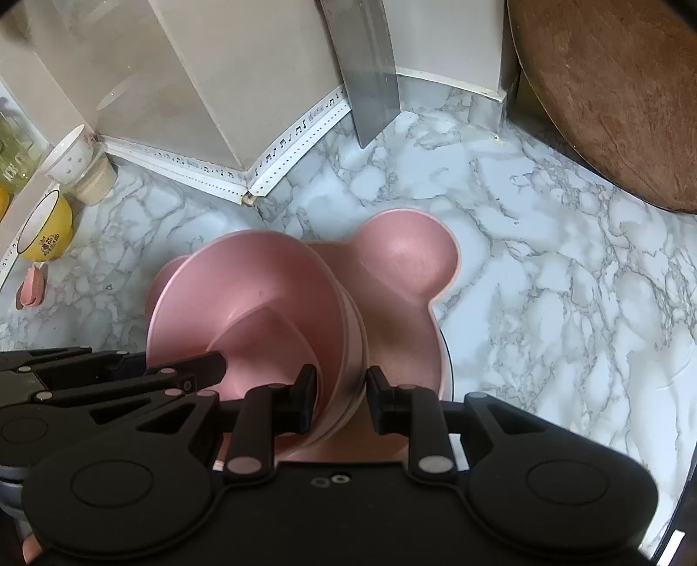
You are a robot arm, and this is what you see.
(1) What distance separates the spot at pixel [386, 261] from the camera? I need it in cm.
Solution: Close to 22.5 cm.
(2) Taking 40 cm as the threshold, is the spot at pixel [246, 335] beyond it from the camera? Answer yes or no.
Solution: no
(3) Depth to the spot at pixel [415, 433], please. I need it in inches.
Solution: Somewhere near 2.8 in.
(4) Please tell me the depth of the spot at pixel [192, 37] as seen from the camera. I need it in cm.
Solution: Depth: 14.6 cm.
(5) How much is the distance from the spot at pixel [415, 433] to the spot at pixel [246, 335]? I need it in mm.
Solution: roughly 123 mm
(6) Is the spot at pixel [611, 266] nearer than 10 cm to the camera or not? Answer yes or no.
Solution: no
